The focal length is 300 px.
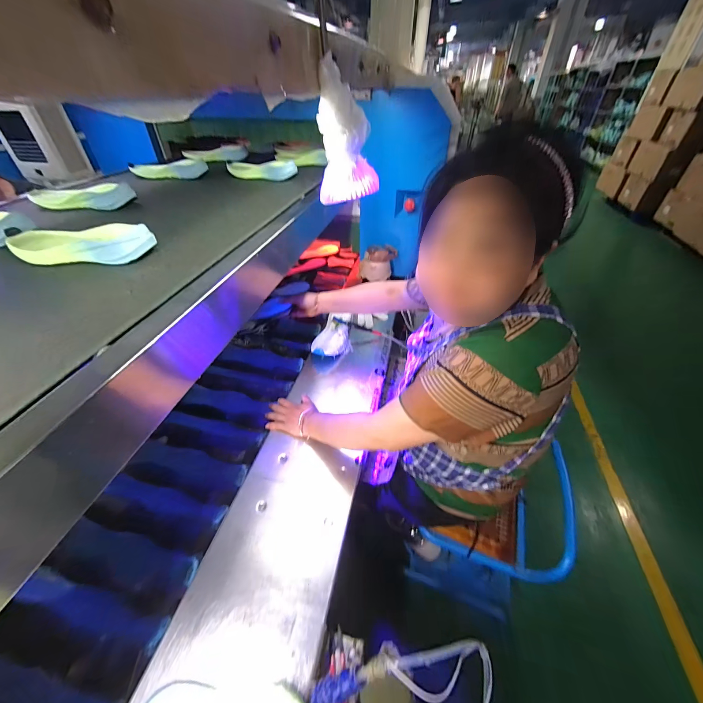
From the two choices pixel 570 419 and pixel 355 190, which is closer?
pixel 355 190

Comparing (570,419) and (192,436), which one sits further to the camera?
(570,419)

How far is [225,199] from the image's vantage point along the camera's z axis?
81.9 centimetres

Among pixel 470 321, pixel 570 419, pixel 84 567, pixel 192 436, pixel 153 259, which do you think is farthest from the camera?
pixel 570 419

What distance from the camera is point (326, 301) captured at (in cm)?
86.3

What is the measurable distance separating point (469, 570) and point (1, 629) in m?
1.03

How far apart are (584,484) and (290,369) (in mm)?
1352

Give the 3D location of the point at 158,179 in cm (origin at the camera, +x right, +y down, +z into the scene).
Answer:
(-61.3, -54.7, 95.4)

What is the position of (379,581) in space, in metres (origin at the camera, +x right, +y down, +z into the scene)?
(0.098, 0.803, 1.049)

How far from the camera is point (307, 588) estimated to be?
51.3cm

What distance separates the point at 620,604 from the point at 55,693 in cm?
150.4

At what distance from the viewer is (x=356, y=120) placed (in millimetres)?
432

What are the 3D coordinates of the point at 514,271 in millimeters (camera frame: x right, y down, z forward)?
(215, -106, 395)

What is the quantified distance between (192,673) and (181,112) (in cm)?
66.9

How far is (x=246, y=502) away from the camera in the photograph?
2.014ft

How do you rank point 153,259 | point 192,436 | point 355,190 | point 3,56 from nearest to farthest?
point 3,56, point 355,190, point 153,259, point 192,436

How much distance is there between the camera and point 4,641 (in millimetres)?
450

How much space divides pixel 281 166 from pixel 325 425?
824 mm

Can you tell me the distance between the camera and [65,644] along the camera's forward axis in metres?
0.52

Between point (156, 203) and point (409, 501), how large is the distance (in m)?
1.00

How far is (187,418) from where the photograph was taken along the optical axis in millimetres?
900

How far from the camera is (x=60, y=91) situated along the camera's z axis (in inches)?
5.35

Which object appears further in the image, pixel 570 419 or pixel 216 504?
pixel 570 419
